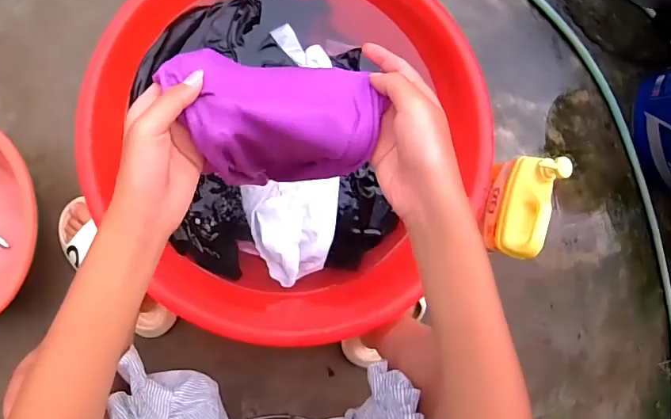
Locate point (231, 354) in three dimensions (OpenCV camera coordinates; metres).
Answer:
(-0.173, 0.250, 0.801)

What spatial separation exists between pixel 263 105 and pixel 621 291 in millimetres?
950

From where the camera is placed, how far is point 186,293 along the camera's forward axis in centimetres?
71.9

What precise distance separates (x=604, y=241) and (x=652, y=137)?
0.795 ft

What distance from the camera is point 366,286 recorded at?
73.4 centimetres

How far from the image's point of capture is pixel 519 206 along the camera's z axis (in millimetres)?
687

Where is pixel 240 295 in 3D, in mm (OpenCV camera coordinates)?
(-147, 134, 742)

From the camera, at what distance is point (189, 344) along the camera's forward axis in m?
0.79

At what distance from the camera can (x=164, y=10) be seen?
2.125 feet

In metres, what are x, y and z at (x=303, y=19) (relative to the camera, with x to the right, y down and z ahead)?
(-0.039, -0.305, 0.744)

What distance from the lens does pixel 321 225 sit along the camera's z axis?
0.73m

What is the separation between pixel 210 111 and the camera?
310 mm

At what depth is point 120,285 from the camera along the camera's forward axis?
0.942 ft

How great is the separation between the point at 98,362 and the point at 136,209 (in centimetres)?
10.8

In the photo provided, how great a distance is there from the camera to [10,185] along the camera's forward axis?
72.5 centimetres
